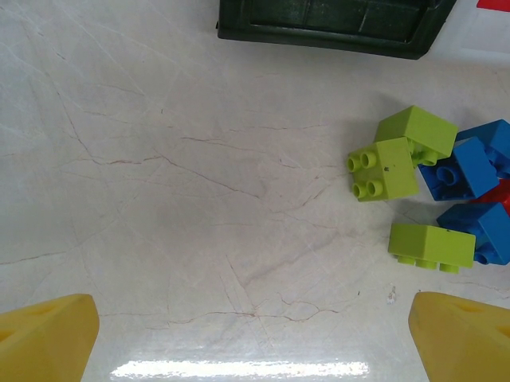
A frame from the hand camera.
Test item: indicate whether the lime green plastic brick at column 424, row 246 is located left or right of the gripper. right
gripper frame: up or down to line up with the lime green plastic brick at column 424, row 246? down
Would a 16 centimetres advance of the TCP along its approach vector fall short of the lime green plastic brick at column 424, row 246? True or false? false
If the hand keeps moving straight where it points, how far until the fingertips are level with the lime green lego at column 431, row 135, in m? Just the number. 0.101
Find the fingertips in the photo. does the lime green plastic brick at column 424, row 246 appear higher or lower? higher
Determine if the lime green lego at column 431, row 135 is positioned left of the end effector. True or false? false
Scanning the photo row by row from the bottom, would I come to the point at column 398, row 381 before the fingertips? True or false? true
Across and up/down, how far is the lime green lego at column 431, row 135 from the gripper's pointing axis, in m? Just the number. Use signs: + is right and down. [0.100, -0.025]
